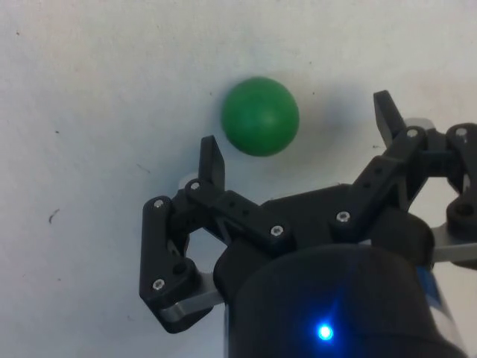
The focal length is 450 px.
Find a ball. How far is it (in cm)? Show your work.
Position in the image: (261, 116)
Edges: (220, 116), (299, 116)
Apparent size = 299 - 220 = 79 px
Actual size ≈ 4.3 cm
Distance = focal length · actual size / apparent size = 450 · 4.3 / 79 = 24.5 cm
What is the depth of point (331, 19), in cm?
24.3
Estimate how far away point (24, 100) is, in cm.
26.2
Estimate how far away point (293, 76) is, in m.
0.262
